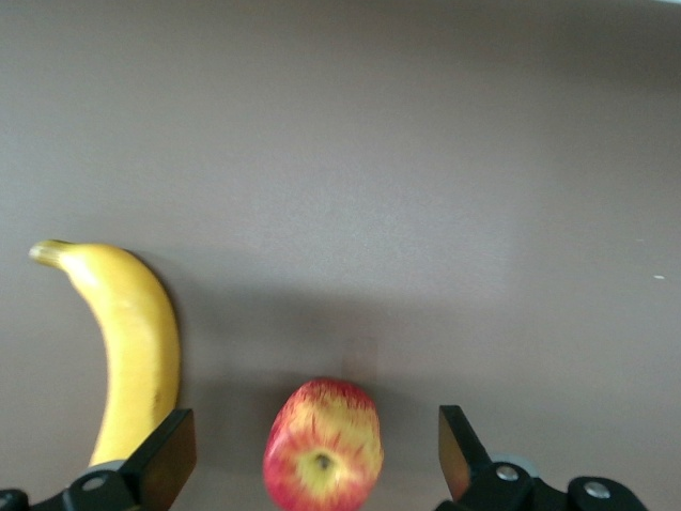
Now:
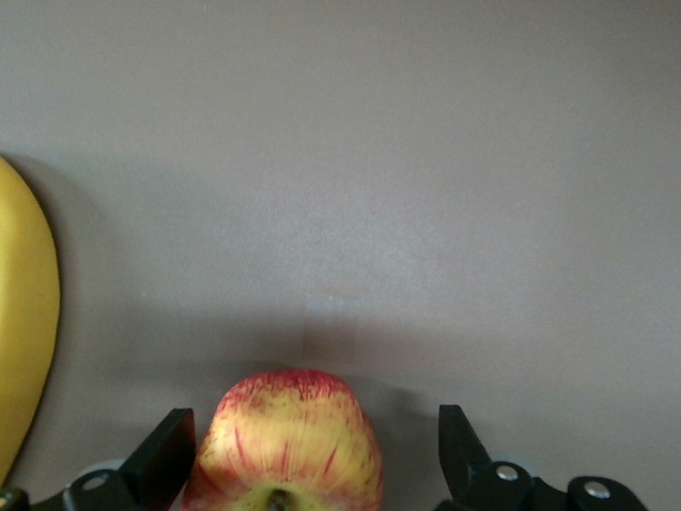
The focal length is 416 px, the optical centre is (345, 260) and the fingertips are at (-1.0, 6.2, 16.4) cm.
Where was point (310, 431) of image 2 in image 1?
[353, 429]
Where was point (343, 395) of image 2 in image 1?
[372, 411]
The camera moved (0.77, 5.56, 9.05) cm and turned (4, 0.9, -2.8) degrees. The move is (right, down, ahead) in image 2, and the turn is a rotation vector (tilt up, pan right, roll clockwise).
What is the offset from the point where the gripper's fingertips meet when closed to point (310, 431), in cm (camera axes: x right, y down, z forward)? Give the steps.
In image 1: (353, 429)
Lens distortion: small
With the camera's turn undone = (353, 429) rotated by (-4, -0.9, 2.8) degrees = (337, 464)
Parallax in y = 464 - 431 = 33 px
Pixels from centre = 464 - 260 = 204 px
Depth = (focal length · move down - pixels from centre · move ahead) / parallax = (416 · 5.56 - 204 · 9.05) / 33 = (2312.96 - 1846.2) / 33 = 466.76 / 33 = 14.1 cm
Right of the camera = (x - centre x) · depth / focal length = (310 - 345) · 14.1 / 416 = -1.2 cm
Down from the camera = (y - centre y) · depth / focal length = (431 - 260) · 14.1 / 416 = 5.8 cm
From the fingertips = (right, down, depth) - fingertips = (-1.2, 5.8, 14.1) - (-1.0, 6.2, 16.4) = (-0.2, -0.4, -2.3) cm
If I closed now, would that point be between the fingertips? yes
